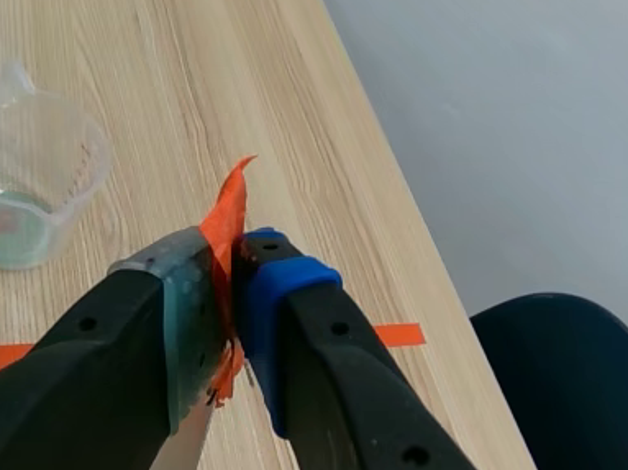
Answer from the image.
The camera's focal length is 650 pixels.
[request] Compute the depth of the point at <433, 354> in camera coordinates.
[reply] 55.6cm.
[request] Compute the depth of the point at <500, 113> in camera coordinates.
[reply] 102.4cm.
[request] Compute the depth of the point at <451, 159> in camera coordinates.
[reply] 110.2cm.
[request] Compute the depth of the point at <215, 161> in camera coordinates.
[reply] 56.1cm.
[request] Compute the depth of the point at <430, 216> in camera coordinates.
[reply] 119.2cm.
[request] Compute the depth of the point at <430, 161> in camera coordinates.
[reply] 111.5cm.
